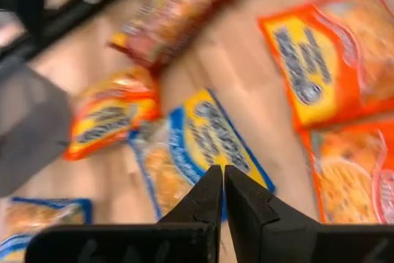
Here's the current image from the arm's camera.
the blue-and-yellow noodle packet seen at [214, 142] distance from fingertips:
5.1 in
